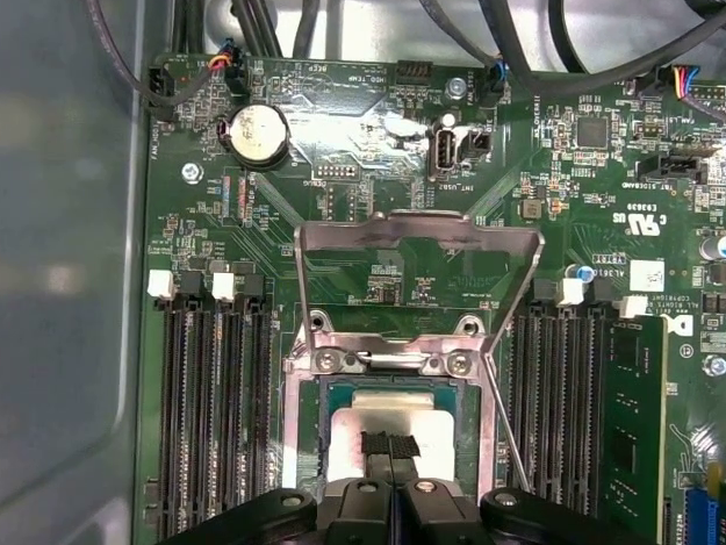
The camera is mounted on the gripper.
Query: From where the camera is, is the surface at (x=55, y=271) the more distant one compared to the coin battery located at (x=257, y=134)?
Result: no
Query: Guess how far the thin retention lever located at (x=507, y=420) is from the lens. (in mm)
Result: approximately 164 millimeters
Query: Along the viewing direction, how far away is the surface at (x=671, y=29), in mm?
Result: approximately 190 millimeters
Query: Estimate, in the real 3D scene, the distance from the cpu located at (x=433, y=434) to the surface at (x=399, y=284). (in mm)
Result: approximately 54 millimeters
Query: I'd like to know the distance between the thin retention lever located at (x=507, y=420) and the socket located at (x=296, y=436). (in mm)
Result: approximately 76 millimeters
Query: How far does the cpu located at (x=433, y=434) lie from the point of view of this shot, in mm?
Result: approximately 159 millimeters
Query: Depth to the socket located at (x=296, y=436), please. (in mm)
Result: approximately 165 millimeters
Query: Find the distance between the surface at (x=399, y=284) and the camera. (in mm)
Result: approximately 170 millimeters
